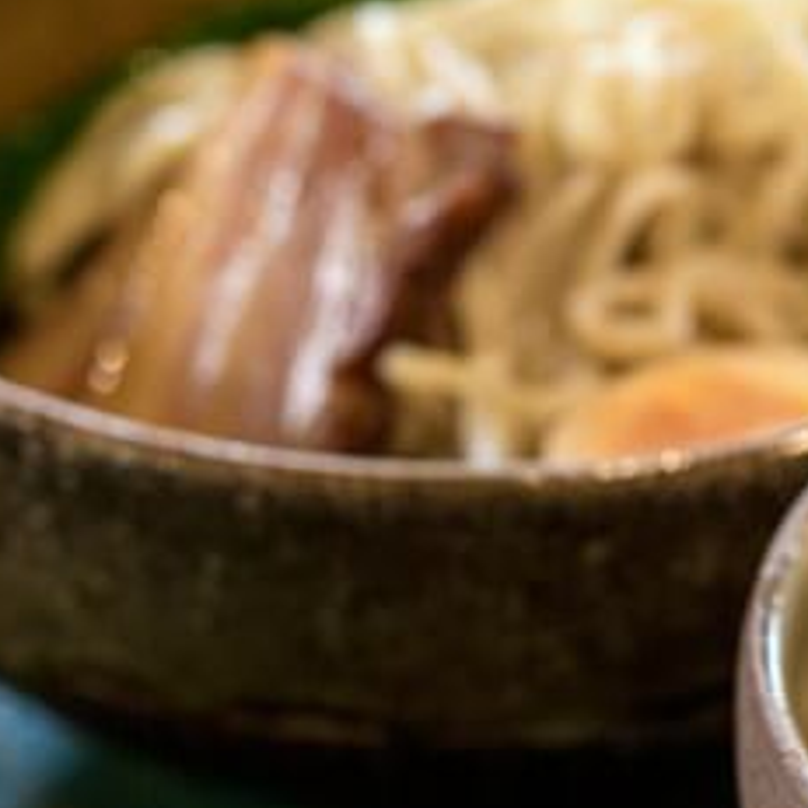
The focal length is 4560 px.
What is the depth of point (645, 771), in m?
0.549
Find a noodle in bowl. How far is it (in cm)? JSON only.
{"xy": [613, 173], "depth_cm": 62.4}
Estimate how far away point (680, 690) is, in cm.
54.0
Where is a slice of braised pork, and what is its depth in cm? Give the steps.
Location: (274, 267)
Opposite edges: (82, 400), (480, 124)
Apparent span = sqrt((480 - 82)**2 + (400 - 124)**2) = 484 px
True span ~ 6.5 cm
Distance from the camera = focal length * true span / apparent span = 4560 * 6.5 / 484 = 61.2 cm
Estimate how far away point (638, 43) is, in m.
0.634
